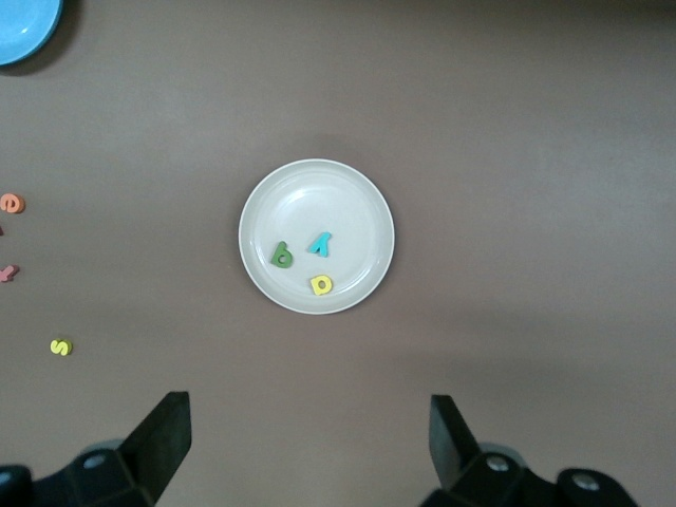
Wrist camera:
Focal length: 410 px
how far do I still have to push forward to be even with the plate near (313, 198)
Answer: About 38.2 centimetres along the axis.
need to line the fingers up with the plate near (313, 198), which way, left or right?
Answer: Left, judging by the image.
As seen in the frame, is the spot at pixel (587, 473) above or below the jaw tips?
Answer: In the frame, the spot at pixel (587, 473) is below the jaw tips.
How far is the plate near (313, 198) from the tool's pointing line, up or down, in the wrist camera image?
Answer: Around 9.0 centimetres up, I think.
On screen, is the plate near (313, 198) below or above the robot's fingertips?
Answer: In the image, the plate near (313, 198) is above the robot's fingertips.
